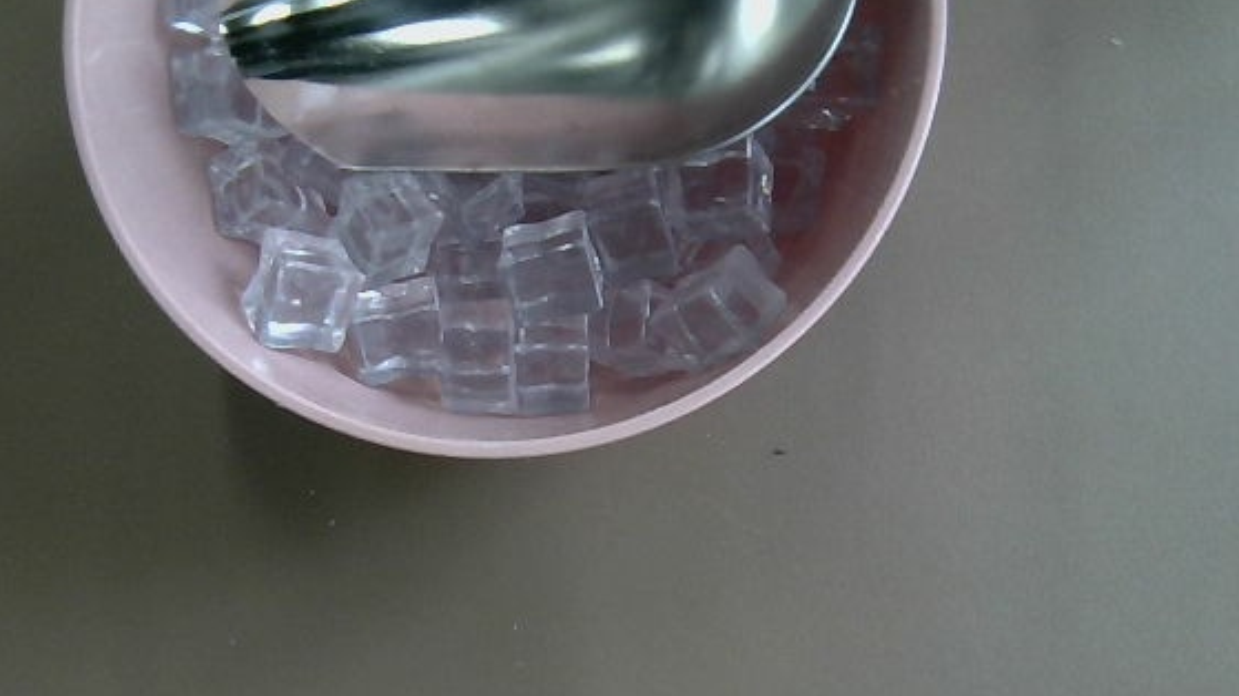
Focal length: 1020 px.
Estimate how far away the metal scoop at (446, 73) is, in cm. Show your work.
True size ≈ 13.6 cm
Endpoints: (238, 73), (816, 73)
Apparent size = 816 - 238 = 578 px
Depth = focal length · true size / apparent size = 1020 · 13.6 / 578 = 24.0 cm
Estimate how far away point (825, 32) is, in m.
0.223
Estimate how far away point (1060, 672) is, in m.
0.312
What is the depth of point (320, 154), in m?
0.268
